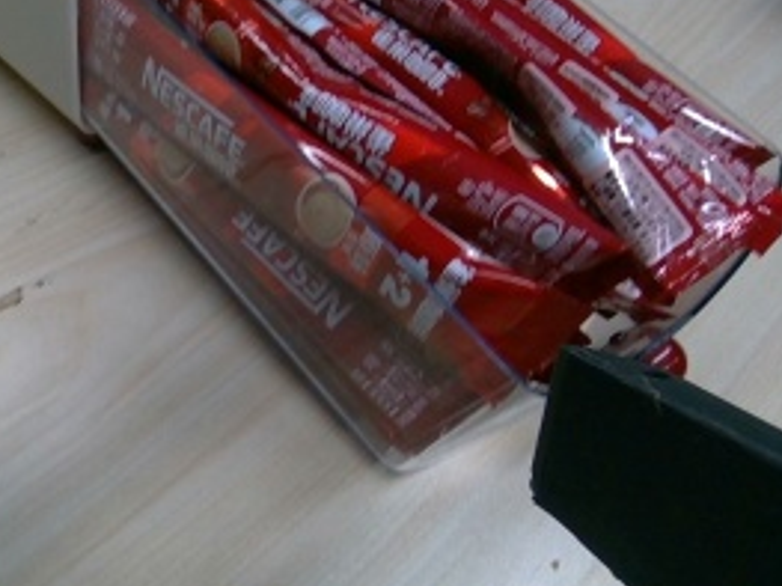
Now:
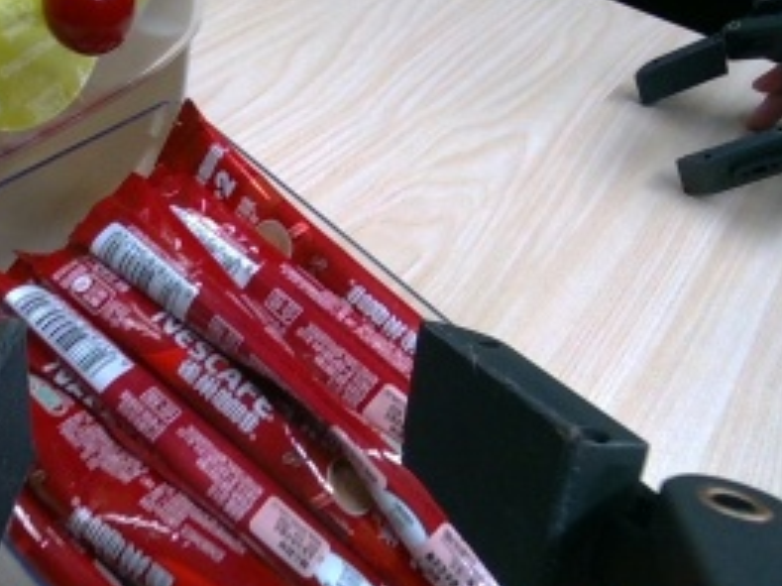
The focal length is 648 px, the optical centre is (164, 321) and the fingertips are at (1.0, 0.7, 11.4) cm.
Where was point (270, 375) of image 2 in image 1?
[467, 29]
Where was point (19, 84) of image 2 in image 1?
out of view
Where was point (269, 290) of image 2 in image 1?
out of view
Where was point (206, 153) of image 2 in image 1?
out of view
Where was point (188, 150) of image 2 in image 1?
out of view
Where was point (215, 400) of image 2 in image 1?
[407, 62]
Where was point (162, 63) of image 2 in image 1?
out of view
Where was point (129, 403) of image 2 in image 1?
[335, 46]
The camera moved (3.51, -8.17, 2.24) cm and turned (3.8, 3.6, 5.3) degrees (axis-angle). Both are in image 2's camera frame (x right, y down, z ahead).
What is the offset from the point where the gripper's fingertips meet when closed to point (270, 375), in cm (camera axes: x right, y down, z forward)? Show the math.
Same point in image 1: (467, 29)
Lens distortion: small
With the camera's turn undone = (467, 29) rotated by (-3.8, -3.6, -5.3) degrees = (387, 63)
Shift in y = 63 − 375 = -312 px
Pixels from centre = 63 − 321 = -258 px
Depth = (focal length × move down − pixels from centre × move ahead) ÷ shift = (648 × (-8.17) − (-258) × 2.24) ÷ (-312) = (-5294.16 − (-577.92)) ÷ (-312) = -4716.24 ÷ (-312) = 15.1 cm
Right of the camera = (x − centre x) × depth ÷ focal length = (270 − 164) × 15.1 ÷ 648 = 2.5 cm
Down from the camera = (y − centre y) × depth ÷ focal length = (375 − 321) × 15.1 ÷ 648 = 1.3 cm
Offset = (right, down, depth) − fingertips = (2.5, 1.3, 15.1) − (1.0, 0.7, 11.4) = (1.5, 0.6, 3.7) cm
Would the fingertips close on that exact spot? no
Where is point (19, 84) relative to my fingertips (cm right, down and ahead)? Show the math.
Same point in image 1: out of view, so can't triangulate
Estimated depth ≈ 13.8 cm
Right of the camera = (x − centre x) × depth ÷ focal length = (19 − 164) × 13.8 ÷ 648 = -3.1 cm
Down from the camera = (y − centre y) × depth ÷ focal length = (84 − 321) × 13.8 ÷ 648 = -5.0 cm
Offset = (right, down, depth) − fingertips = (-3.1, -5.0, 13.8) − (1.0, 0.7, 11.4) = (-4.1, -5.7, 2.4) cm
Would the fingertips close on that exact spot? no
